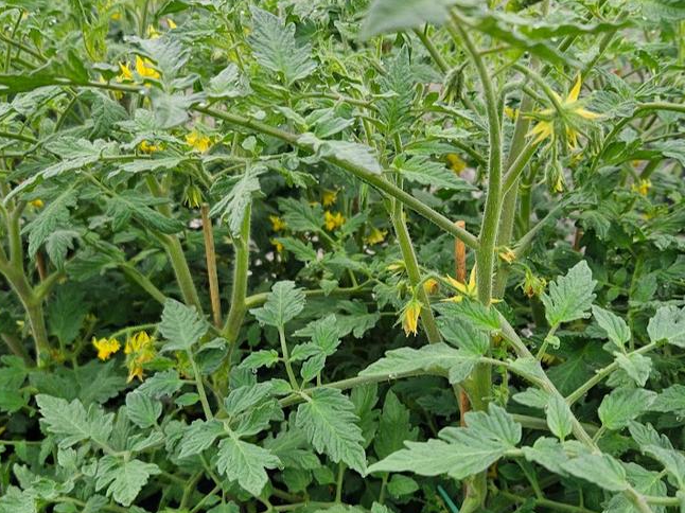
[request] Would you mind estimating how wide the green stem at pixel (350, 170) is? No need to be exact.
[reply] Best guess: 7 millimetres.
[request] Quick check: width of the yellow flower cluster at pixel (567, 117)? No need to be exact.
[reply] 48 millimetres, roughly.
[request] What does the green leaf at pixel (459, 447) measure lengthwise? No need to be exact.
[reply] Best guess, 110 millimetres.
